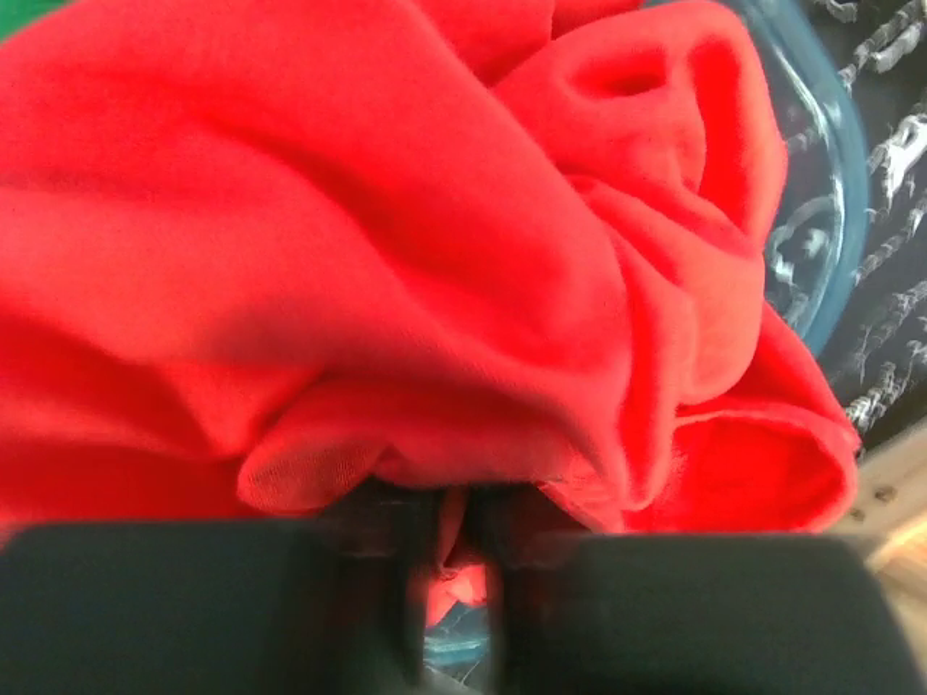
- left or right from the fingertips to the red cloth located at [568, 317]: right
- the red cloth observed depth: 89 mm
